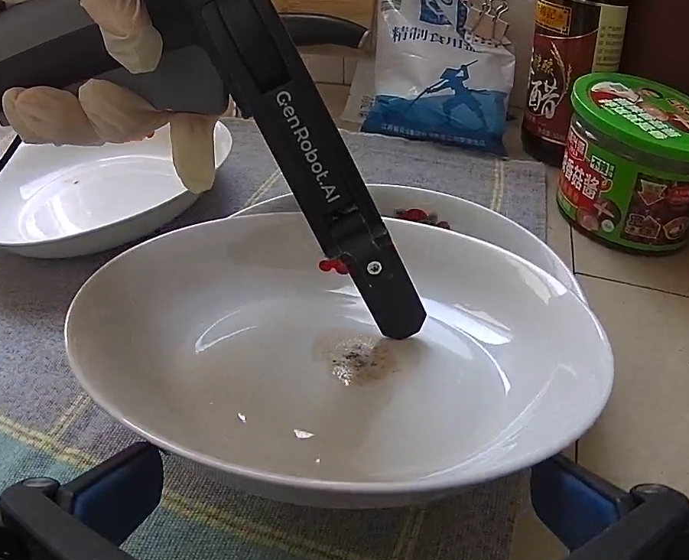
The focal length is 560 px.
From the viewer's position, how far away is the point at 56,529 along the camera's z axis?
69mm

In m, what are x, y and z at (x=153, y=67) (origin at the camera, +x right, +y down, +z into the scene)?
(-0.066, -0.074, 0.180)

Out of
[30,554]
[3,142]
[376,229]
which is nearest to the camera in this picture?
[30,554]

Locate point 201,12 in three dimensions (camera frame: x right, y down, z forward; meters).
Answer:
(-0.042, -0.080, 0.152)

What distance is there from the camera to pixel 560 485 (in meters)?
0.11

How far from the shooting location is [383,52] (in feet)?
1.42

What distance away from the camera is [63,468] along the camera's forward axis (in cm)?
19.7

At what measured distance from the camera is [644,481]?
19.3cm

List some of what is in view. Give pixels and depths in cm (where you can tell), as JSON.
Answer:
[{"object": "brown food stain", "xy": [361, 359]}, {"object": "held plate", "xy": [292, 389], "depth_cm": 17.3}]

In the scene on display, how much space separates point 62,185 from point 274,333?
0.27 m

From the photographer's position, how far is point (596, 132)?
0.30 meters

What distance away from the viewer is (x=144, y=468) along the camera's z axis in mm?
116

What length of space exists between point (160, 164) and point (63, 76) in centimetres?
20.2

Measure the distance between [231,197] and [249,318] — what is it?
0.18 metres

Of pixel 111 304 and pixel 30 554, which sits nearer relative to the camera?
pixel 30 554

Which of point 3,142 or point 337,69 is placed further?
point 337,69

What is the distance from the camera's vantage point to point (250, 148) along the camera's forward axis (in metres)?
0.42

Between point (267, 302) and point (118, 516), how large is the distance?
0.11 metres
